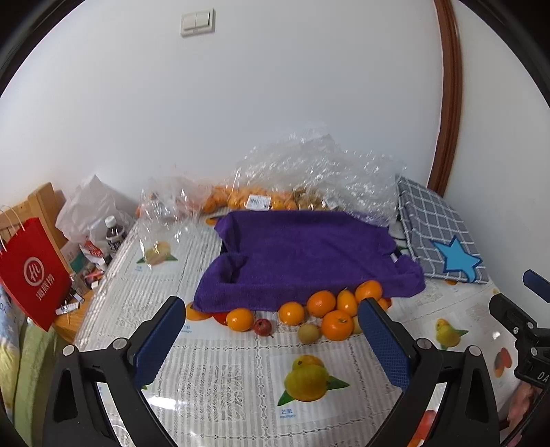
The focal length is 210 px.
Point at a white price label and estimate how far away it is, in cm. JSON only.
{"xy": [256, 202], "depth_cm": 50.3}
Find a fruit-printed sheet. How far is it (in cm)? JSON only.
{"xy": [218, 390], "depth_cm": 19.3}
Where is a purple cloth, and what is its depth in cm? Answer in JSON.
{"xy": [281, 257], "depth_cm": 38.0}
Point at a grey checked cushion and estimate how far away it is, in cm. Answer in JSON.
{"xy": [428, 219], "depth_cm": 43.8}
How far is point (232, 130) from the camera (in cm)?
50.3
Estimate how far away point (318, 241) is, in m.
0.420
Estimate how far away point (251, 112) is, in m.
0.481
